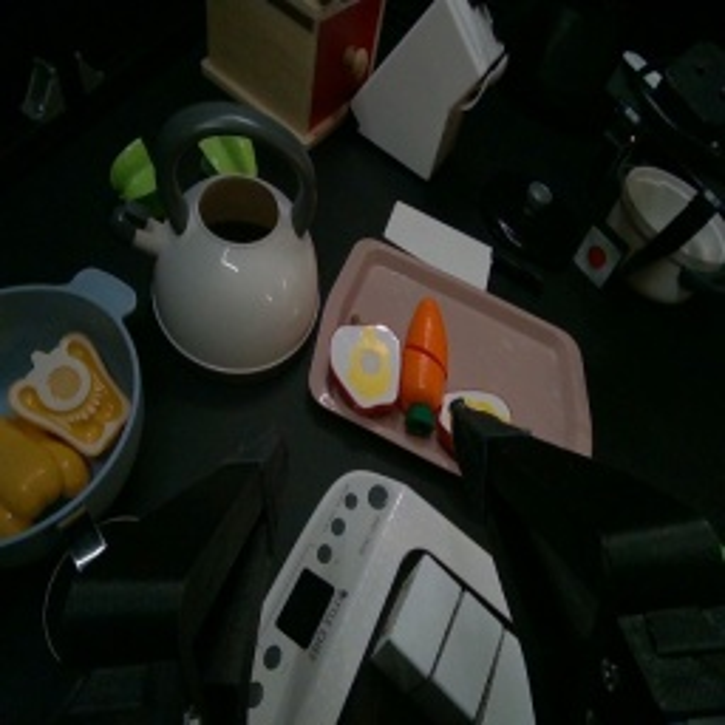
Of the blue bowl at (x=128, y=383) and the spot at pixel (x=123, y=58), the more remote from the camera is the spot at pixel (x=123, y=58).
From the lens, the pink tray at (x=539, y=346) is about 394 mm away.
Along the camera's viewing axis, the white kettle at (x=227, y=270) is 281 mm out.
